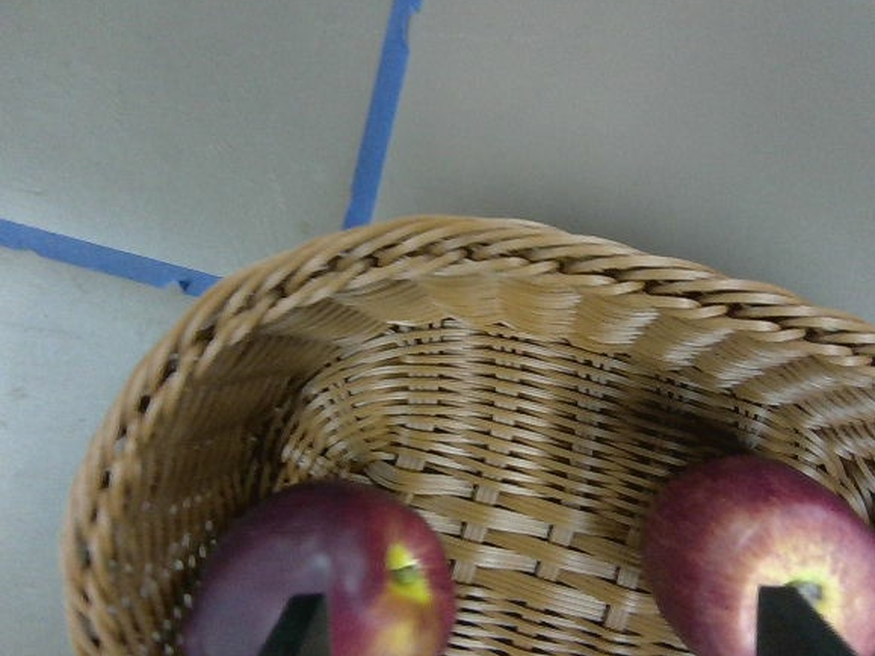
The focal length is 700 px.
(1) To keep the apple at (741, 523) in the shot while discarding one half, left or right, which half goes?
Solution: left
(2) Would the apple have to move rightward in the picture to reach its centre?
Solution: no
